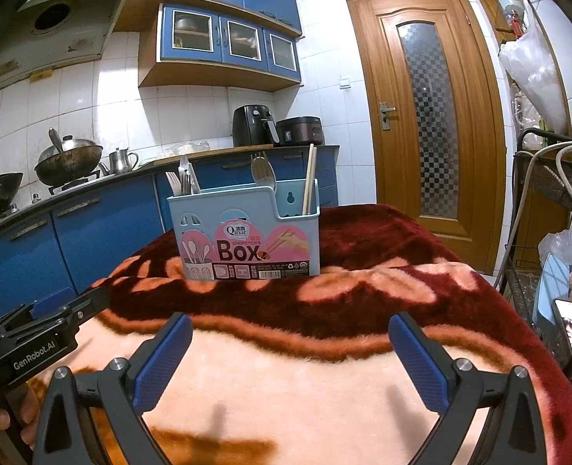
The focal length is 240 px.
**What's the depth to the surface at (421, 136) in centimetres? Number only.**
117.9

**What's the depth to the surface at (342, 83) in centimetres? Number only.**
136.6

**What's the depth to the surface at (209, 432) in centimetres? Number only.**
9.9

